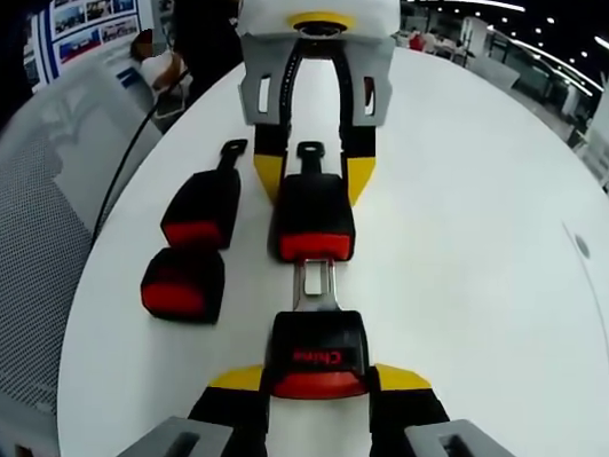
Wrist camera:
**Question:** Which sits closer to the camera, point (443, 254) or point (178, 132), in this frame?
**Answer:** Point (443, 254) is in front.

**Question:** please estimate depth for point (394, 199)
Report lengths in meters.
**Answer:** Estimated at 0.209 meters.

**Question:** Would point (158, 170) be farther from the viewpoint than point (503, 255)? Return a boolean.
**Answer:** true

**Question:** Given 0.07 meters, is point (376, 299) nearer the camera than that? Return a boolean.
**Answer:** false

**Question:** How far is it from point (158, 170) over to point (443, 254) in meters?
**Answer:** approx 0.315 meters

**Question:** Give the depth of point (424, 277) relative to the camera. Report lengths in meters.
**Answer:** Estimated at 0.158 meters.

**Question:** Length of the straight line joining point (394, 199) and point (424, 277) in meters?
**Answer:** It comes to 0.080 meters.

